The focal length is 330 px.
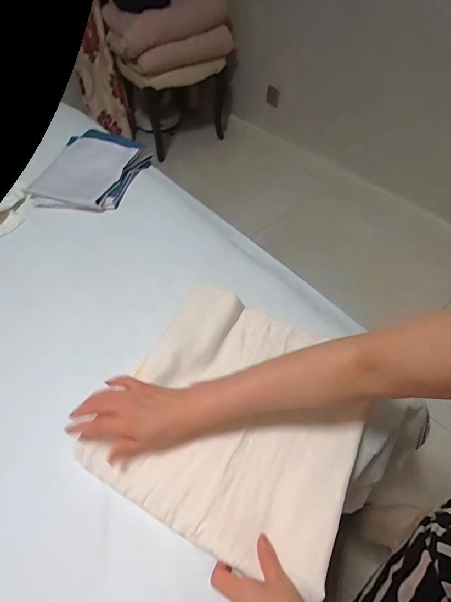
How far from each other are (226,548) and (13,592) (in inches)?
10.63

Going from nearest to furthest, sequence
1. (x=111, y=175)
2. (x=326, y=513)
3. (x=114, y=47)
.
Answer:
(x=326, y=513)
(x=111, y=175)
(x=114, y=47)

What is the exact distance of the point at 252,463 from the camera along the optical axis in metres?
0.45

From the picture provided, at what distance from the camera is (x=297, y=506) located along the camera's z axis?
430 mm

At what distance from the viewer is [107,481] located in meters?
0.45

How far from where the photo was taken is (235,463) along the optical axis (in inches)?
17.79

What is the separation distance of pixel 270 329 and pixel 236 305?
0.07 m

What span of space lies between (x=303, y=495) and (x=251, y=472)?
7.3 centimetres

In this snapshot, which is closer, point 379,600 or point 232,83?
point 379,600

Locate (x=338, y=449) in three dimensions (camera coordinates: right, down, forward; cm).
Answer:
(15.4, 20.1, 45.3)

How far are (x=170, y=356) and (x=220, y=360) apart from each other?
8.3 centimetres

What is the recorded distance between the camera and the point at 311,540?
1.336 feet

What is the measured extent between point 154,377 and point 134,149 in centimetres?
65.1

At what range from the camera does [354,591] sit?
59.8cm

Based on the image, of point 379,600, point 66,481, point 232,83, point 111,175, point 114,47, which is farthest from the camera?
point 232,83

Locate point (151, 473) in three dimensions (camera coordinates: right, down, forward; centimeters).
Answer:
(-10.0, 23.1, 44.7)

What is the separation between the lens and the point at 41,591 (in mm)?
414

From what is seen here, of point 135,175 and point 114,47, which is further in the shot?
point 114,47

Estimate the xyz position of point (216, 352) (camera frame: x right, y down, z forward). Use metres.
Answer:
(-0.015, 0.087, 0.565)

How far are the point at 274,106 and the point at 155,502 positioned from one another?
87.32 inches

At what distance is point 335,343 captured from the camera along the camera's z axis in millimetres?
403

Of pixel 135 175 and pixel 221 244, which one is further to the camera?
pixel 135 175

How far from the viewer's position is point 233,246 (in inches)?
29.94
